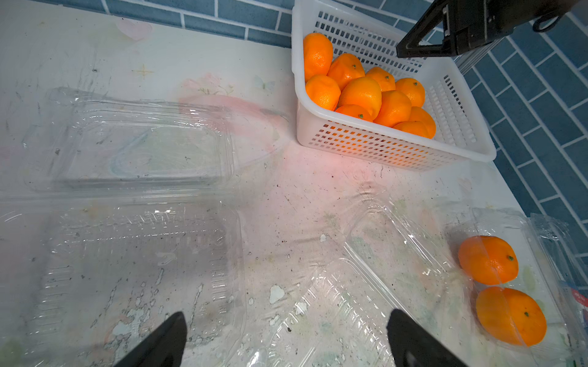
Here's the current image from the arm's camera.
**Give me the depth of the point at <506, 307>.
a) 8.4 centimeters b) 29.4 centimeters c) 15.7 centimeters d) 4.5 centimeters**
b

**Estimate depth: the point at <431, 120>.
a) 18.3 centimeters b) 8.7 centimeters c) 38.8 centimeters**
c

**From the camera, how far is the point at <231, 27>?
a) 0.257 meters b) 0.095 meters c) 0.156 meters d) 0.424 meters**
d

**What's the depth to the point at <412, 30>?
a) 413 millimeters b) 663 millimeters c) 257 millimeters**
c

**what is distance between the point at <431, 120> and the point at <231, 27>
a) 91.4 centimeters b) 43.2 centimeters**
b

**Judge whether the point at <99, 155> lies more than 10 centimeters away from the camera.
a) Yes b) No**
a

